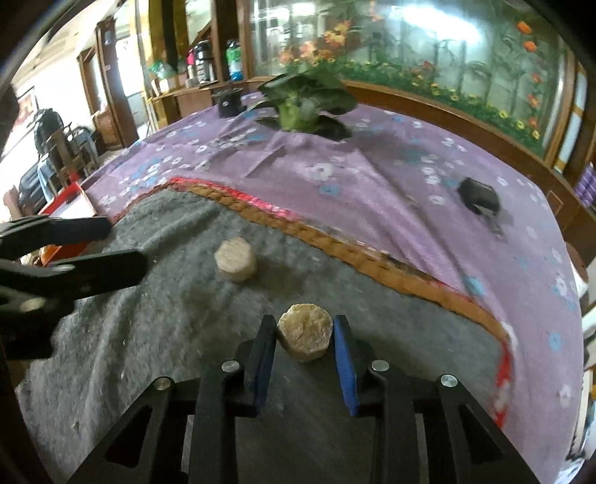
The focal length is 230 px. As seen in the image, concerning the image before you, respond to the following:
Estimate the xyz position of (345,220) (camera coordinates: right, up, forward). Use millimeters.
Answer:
(37, 37, 187)

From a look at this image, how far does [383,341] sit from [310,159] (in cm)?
22.1

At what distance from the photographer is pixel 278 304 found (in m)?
0.144

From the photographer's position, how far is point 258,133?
0.333 metres

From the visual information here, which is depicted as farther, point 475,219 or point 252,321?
point 475,219

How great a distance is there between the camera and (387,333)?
13.0 centimetres

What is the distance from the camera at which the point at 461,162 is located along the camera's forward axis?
0.294 meters

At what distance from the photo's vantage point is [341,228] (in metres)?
0.181

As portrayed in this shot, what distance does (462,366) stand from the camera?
0.354 ft

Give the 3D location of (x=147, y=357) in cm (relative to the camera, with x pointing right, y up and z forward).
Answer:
(-10.2, -6.1, 11.9)

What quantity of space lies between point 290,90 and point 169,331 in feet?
1.096

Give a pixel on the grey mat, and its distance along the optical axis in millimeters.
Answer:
[156,335], 129 millimeters

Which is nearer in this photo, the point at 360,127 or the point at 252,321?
the point at 252,321

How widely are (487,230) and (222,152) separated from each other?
0.354m

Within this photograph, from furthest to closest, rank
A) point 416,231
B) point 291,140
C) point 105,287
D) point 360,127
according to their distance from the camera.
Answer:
point 360,127
point 291,140
point 416,231
point 105,287

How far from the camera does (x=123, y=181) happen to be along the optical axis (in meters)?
0.279

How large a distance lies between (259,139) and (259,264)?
250 millimetres

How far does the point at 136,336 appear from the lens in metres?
0.127
